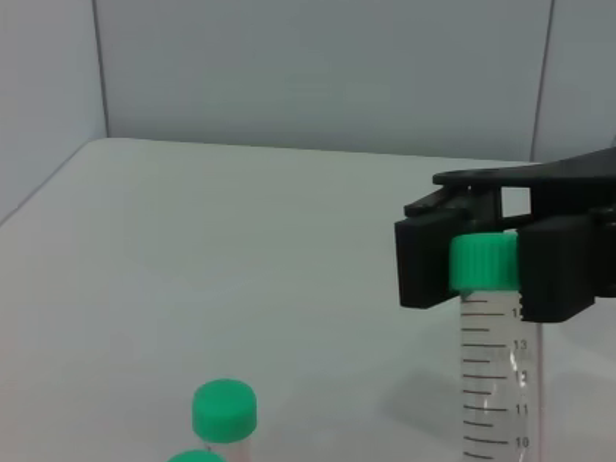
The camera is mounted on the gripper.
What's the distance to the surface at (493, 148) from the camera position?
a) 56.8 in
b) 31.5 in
b
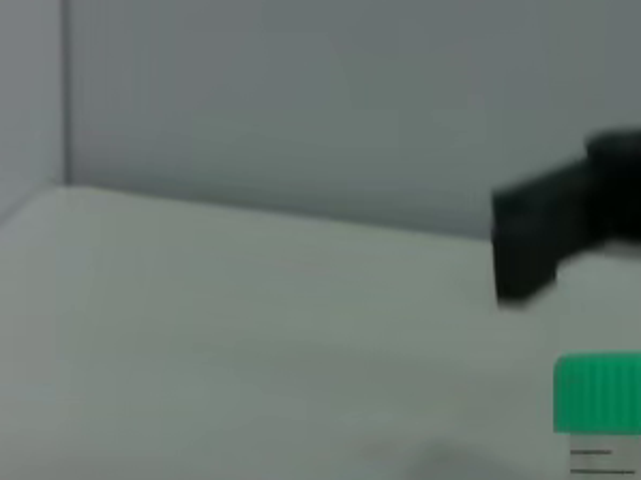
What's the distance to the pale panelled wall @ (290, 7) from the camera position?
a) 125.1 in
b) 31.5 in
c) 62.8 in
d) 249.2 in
b
